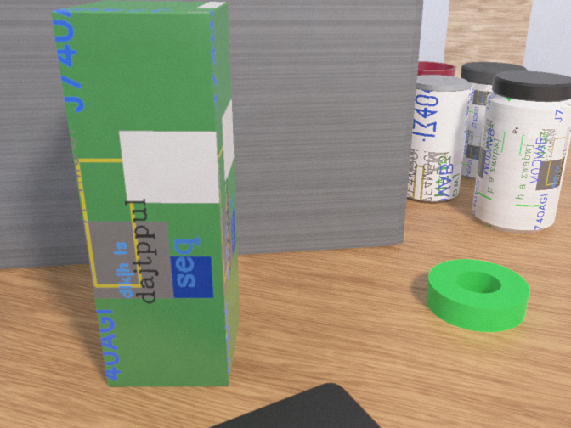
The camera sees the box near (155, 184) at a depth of 0.294 meters.
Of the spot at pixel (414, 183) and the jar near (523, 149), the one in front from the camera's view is the jar near (523, 149).
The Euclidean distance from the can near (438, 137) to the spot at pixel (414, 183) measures 0.054 meters.
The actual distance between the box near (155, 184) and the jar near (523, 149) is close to 0.343 meters.
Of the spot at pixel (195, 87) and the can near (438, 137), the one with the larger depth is the can near (438, 137).
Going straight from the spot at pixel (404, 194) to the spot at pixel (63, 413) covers 0.307 meters.
